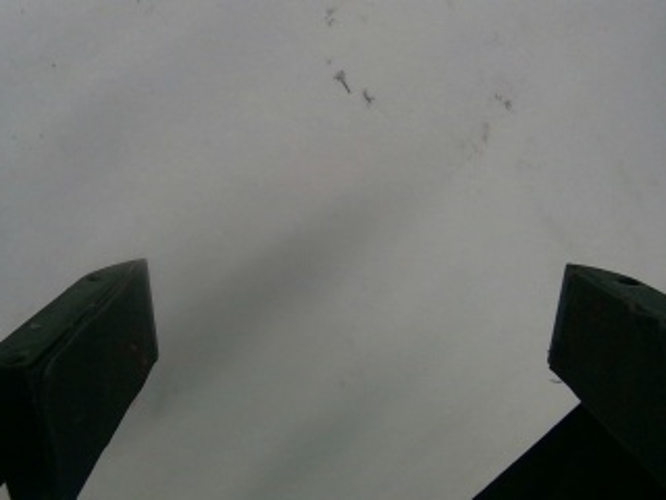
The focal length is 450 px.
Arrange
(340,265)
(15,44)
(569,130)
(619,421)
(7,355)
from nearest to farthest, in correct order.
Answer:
(7,355)
(619,421)
(15,44)
(340,265)
(569,130)

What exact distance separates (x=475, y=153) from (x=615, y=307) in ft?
0.377

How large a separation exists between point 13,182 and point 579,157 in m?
0.215

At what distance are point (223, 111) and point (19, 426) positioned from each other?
118mm

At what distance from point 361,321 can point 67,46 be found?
0.450 ft

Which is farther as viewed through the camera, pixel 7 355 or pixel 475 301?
pixel 475 301

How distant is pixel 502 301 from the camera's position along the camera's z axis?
0.196 m

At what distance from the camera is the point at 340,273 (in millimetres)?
174

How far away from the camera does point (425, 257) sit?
184mm

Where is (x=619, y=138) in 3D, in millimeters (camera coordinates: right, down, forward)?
(124, -48, 202)

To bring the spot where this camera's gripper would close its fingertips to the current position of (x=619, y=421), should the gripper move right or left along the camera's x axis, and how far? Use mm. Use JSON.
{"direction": "right", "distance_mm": 46}

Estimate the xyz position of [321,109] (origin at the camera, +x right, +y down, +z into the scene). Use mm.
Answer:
(-4, -51, 163)

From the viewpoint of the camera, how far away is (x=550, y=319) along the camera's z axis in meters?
0.203

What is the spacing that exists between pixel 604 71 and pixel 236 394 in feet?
0.657

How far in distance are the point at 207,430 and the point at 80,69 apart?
0.131m

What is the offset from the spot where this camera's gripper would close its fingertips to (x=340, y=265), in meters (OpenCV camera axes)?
(0.000, -0.002, 0.059)

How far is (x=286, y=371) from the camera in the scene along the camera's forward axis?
0.171 metres

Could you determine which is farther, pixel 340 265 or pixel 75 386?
pixel 340 265

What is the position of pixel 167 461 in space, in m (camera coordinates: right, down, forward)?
(-0.061, 0.078, 0.163)

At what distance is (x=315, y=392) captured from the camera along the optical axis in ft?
0.577

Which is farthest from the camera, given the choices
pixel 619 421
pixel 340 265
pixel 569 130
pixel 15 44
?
pixel 569 130

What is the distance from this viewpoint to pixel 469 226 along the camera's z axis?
18.7cm

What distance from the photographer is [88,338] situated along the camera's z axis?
0.069 m

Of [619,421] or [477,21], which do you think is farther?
[477,21]

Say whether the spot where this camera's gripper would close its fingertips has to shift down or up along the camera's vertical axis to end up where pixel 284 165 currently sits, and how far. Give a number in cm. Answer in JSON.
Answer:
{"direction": "up", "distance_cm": 3.8}

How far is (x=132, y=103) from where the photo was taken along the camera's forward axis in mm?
142

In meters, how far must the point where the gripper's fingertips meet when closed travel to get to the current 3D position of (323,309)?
0.062
